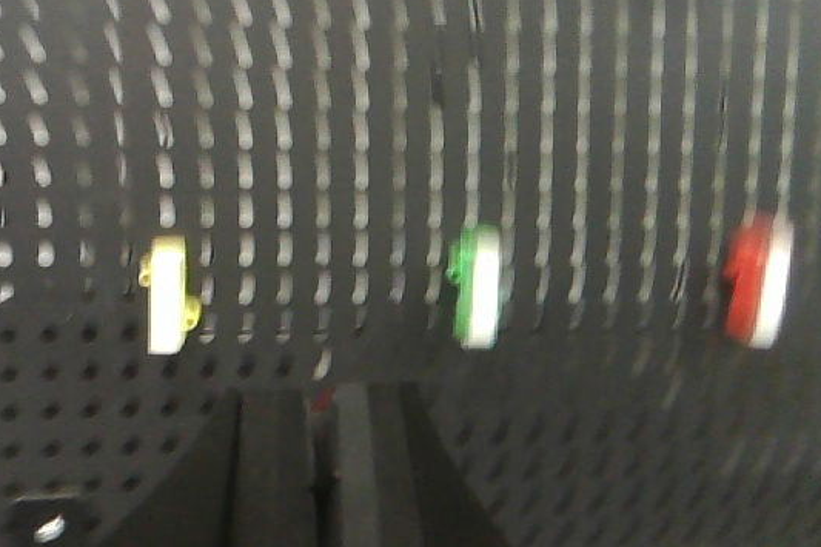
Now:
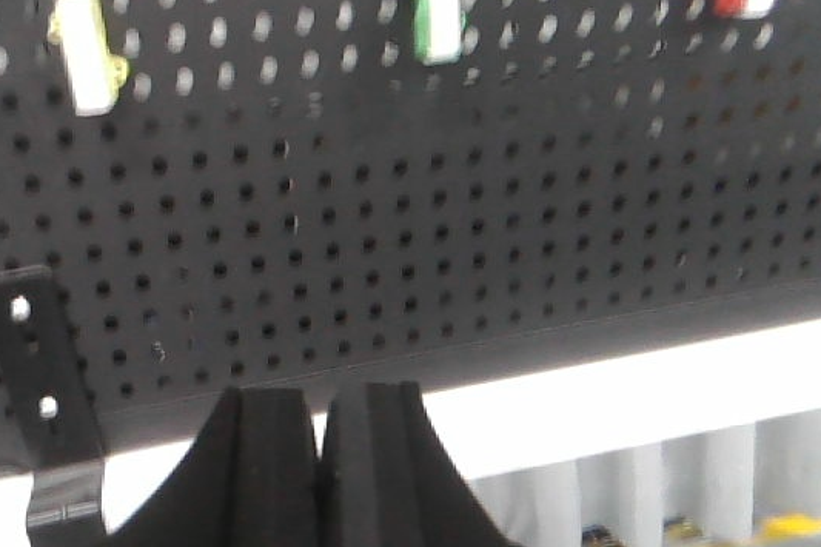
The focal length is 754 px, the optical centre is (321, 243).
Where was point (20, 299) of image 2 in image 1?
[52, 519]
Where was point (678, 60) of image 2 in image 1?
[690, 375]
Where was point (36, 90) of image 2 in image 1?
[115, 324]
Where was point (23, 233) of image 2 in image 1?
[72, 455]
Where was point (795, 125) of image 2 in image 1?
[798, 448]
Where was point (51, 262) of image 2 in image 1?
[89, 487]
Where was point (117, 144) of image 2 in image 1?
[175, 381]
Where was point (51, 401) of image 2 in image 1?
out of view
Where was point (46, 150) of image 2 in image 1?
[111, 379]
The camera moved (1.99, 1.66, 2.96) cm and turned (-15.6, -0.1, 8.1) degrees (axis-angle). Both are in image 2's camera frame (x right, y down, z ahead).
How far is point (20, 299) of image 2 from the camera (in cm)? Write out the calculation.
Match in image 1: (52, 519)
Lens distortion: small
With the camera's turn undone = (52, 519) rotated by (15.6, 0.1, -8.1) degrees = (96, 335)
Parallax in x = 96 - 20 = 76 px
Pixels from centre = 96 - 321 = -225 px
Depth = (focal length * move right - pixels from centre * move ahead) / parallax = (754 * 1.99 - (-225) * 2.96) / 76 = (1500.46 - (-666)) / 76 = 2166.46 / 76 = 28.5 cm
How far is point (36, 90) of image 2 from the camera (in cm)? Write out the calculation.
Match in image 1: (115, 324)
Lens distortion: small
With the camera's turn undone = (115, 324) rotated by (15.6, 0.1, -8.1) degrees = (115, 146)
Parallax in x = 115 - 36 = 79 px
Pixels from centre = 115 - 321 = -206 px
Depth = (focal length * move right - pixels from centre * move ahead) / parallax = (754 * 1.99 - (-206) * 2.96) / 79 = (1500.46 - (-609.76)) / 79 = 2110.22 / 79 = 26.7 cm
